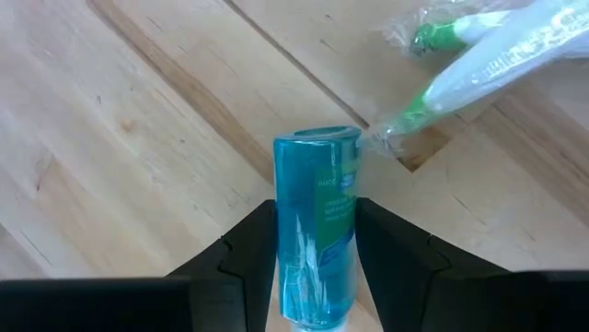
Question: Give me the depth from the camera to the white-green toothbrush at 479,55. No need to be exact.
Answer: Around 0.08 meters

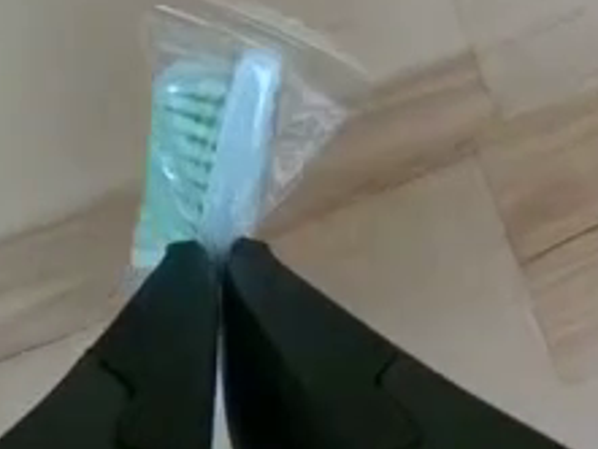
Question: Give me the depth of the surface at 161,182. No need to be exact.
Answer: Around 0.14 meters

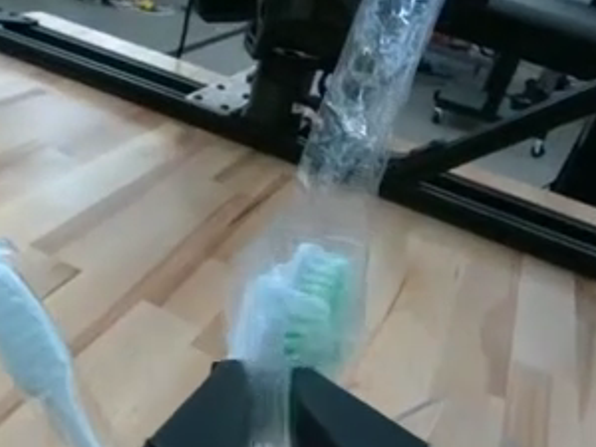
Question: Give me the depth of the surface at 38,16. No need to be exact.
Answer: Around 0.82 meters

